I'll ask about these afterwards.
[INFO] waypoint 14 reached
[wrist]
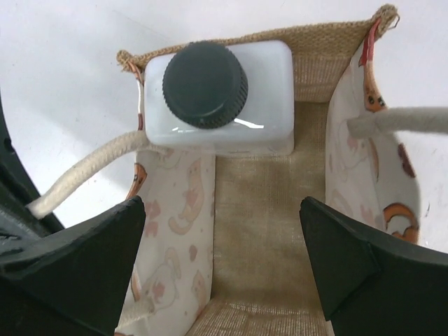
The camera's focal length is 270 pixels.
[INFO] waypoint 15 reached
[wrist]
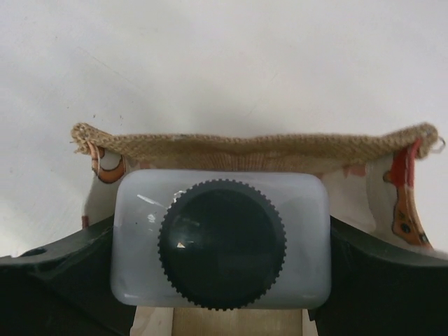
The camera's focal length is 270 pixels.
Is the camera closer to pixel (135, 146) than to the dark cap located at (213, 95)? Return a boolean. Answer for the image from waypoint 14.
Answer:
False
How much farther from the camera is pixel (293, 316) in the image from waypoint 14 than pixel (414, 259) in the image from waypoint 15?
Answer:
18.3 cm.
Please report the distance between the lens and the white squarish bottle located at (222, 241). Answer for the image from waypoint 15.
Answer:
Approx. 7.9 cm.
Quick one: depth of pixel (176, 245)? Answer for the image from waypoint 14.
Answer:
Approx. 23.4 cm.
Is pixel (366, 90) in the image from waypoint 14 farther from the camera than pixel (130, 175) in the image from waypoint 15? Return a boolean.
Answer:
True
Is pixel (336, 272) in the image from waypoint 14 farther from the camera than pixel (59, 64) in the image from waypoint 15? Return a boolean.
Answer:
False
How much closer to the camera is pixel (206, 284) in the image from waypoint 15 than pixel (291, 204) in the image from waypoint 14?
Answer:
19.8 cm.
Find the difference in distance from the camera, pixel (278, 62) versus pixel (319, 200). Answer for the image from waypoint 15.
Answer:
Approx. 17.3 cm.
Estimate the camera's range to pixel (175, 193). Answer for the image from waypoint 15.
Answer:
Approx. 9.0 cm.
